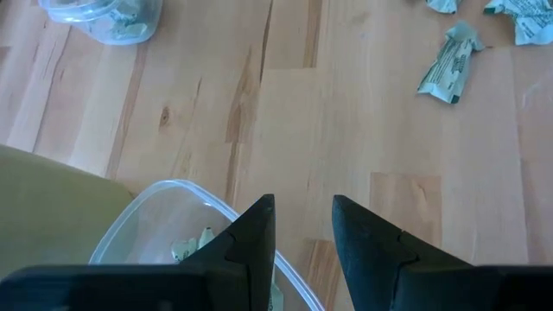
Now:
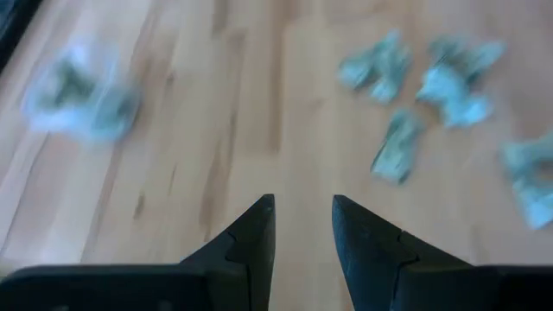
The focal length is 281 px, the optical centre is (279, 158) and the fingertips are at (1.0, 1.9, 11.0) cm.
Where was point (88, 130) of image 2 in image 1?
[109, 34]
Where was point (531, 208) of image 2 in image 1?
out of view
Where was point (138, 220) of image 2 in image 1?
[163, 133]
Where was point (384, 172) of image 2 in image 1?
[433, 93]
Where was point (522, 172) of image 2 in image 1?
out of view
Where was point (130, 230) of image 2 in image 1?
[154, 142]
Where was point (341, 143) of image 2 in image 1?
[387, 61]
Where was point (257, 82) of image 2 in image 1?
out of view
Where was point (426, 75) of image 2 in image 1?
out of view
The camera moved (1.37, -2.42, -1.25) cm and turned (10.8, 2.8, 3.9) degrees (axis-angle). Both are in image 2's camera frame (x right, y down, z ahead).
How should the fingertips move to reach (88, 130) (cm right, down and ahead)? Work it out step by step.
Same point in image 1: (109, 34)
Lens distortion: small
Without the rotation = (109, 34) rotated by (-10.8, -2.8, -3.9) degrees = (94, 102)
Disparity in y = 102 − 130 = -28 px
Pixels from centre = 102 − 158 = -56 px
Depth = (focal length × move down − pixels from centre × move ahead) ÷ disparity = (281 × (-2.42) − (-56) × (-1.25)) ÷ (-28) = (-680.02 − 70) ÷ (-28) = -750.02 ÷ (-28) = 26.8 cm
Right of the camera ≈ -18.4 cm
Down from the camera ≈ -2.7 cm
From the fingertips = (right, down, depth) − fingertips = (-18.4, -2.7, 26.8) − (1.0, 1.9, 11.0) = (-19.4, -4.6, 15.8) cm
Between the fingers? no
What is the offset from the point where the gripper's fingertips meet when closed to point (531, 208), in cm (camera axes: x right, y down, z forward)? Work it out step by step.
Same point in image 1: out of view, so can't triangulate
Depth by eye ≈ 17.5 cm
Right of the camera ≈ 16.0 cm
Down from the camera ≈ 3.2 cm
From the fingertips = (right, down, depth) − fingertips = (16.0, 3.2, 17.5) − (1.0, 1.9, 11.0) = (15.0, 1.3, 6.5) cm
Between the fingers? no
